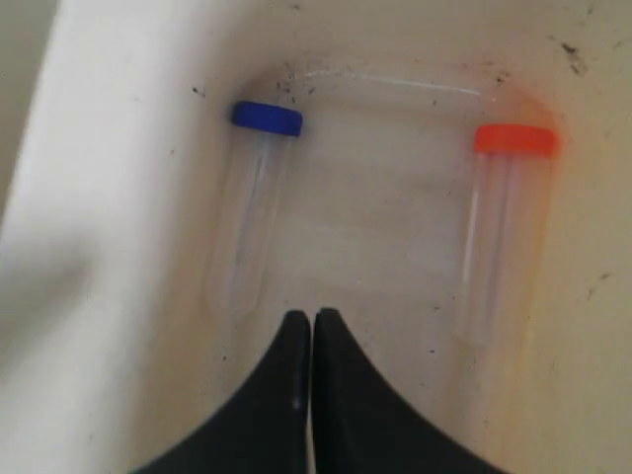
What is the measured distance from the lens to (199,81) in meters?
0.209

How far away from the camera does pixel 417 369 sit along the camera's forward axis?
0.835 feet

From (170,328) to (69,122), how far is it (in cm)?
12.0

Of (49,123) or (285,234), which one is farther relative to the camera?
(285,234)

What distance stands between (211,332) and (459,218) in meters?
0.146

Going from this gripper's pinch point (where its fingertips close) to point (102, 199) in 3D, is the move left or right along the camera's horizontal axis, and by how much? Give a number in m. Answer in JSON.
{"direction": "left", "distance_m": 0.070}

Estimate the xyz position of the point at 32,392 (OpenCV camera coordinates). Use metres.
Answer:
(-0.086, 0.054, 0.149)

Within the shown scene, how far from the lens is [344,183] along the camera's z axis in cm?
26.4

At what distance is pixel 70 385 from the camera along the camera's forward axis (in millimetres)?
167

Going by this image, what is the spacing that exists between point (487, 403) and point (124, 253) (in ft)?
0.621

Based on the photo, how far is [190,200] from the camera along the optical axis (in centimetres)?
22.4

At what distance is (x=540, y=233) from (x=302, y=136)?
0.133 meters

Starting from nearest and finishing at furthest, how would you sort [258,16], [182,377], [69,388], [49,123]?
1. [49,123]
2. [69,388]
3. [258,16]
4. [182,377]

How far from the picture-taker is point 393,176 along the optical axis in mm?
260

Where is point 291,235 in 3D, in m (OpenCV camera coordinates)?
(-0.012, 0.011, 0.267)

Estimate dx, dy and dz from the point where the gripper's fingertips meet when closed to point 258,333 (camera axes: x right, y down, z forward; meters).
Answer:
(-0.030, 0.033, 0.148)

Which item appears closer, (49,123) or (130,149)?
(49,123)

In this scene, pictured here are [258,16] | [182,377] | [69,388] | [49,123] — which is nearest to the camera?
[49,123]

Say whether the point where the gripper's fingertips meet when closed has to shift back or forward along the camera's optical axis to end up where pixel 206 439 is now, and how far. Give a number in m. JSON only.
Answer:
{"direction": "back", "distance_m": 0.052}

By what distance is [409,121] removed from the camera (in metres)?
0.260

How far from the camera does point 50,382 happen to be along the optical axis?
0.515ft

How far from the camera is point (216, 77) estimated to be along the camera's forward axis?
22.1 centimetres

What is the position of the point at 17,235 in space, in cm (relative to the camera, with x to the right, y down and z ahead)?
(-8.1, 0.5, 13.4)

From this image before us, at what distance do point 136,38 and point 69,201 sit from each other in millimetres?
58

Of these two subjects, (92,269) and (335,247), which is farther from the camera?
(335,247)

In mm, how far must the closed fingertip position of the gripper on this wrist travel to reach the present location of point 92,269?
89

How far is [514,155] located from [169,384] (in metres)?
0.208
